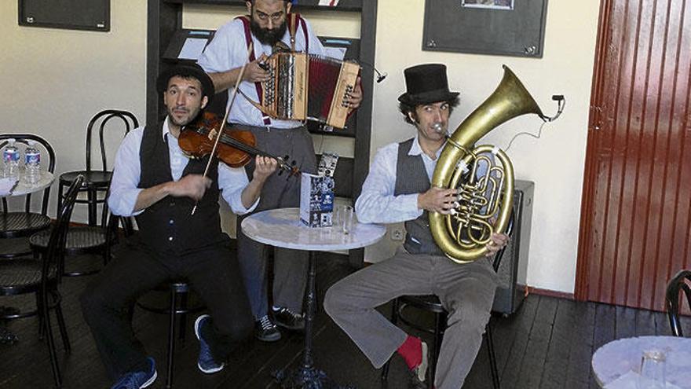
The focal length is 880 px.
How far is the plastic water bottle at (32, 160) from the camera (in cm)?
410.2
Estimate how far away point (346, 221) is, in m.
3.443
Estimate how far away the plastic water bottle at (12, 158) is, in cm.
406.6
